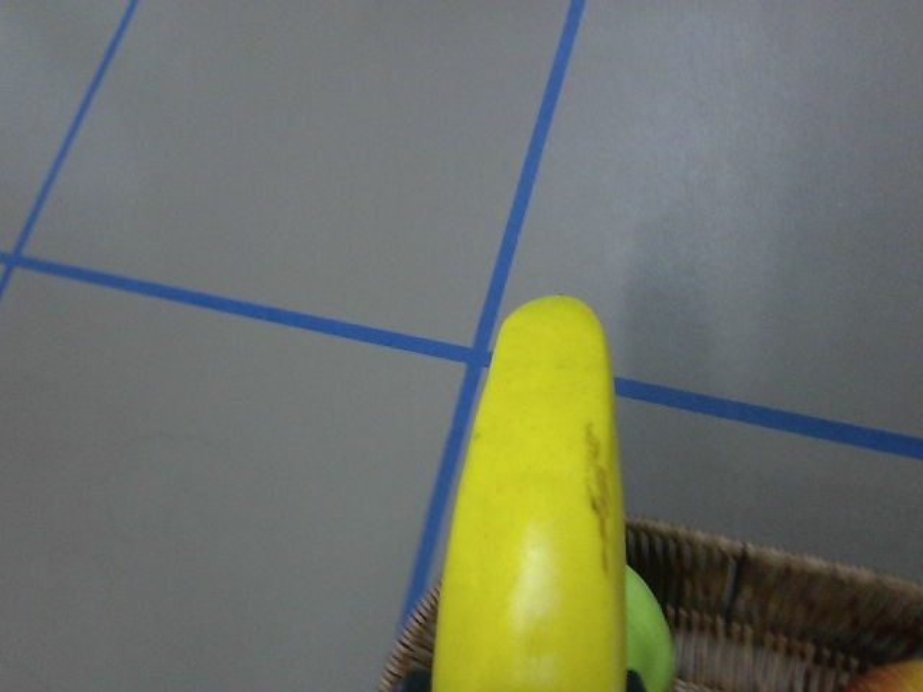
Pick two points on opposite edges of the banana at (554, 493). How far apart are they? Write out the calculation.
Physical span ~ 3.9 cm
Edge pixels: (457, 493), (622, 493)
Apparent span = 622 - 457 = 165 px
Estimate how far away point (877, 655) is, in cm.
27.5
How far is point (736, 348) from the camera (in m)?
0.347
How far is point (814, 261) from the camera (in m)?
0.349
